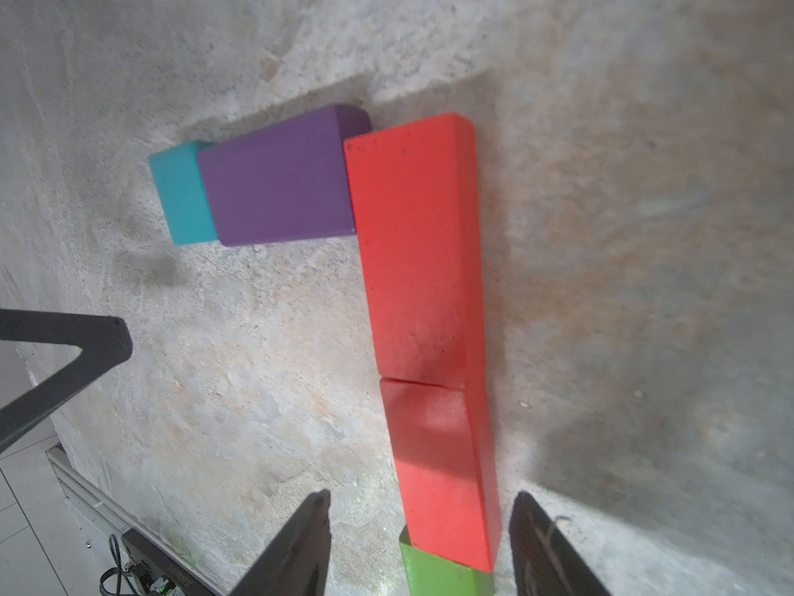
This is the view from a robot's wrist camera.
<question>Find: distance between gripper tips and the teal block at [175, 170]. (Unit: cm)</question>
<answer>13.2 centimeters</answer>
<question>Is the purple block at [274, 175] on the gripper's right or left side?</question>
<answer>left</answer>
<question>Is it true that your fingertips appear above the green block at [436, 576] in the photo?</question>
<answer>yep</answer>
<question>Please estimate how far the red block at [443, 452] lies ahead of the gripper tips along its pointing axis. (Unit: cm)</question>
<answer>0.8 centimeters</answer>
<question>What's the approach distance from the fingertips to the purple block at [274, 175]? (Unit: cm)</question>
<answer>4.1 centimeters</answer>
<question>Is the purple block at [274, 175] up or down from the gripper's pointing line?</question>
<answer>up</answer>
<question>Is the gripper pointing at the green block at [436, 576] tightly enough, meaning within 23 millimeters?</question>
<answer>nope</answer>
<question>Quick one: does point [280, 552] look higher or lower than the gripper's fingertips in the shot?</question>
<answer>lower</answer>
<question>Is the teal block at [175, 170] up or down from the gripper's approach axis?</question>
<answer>up</answer>
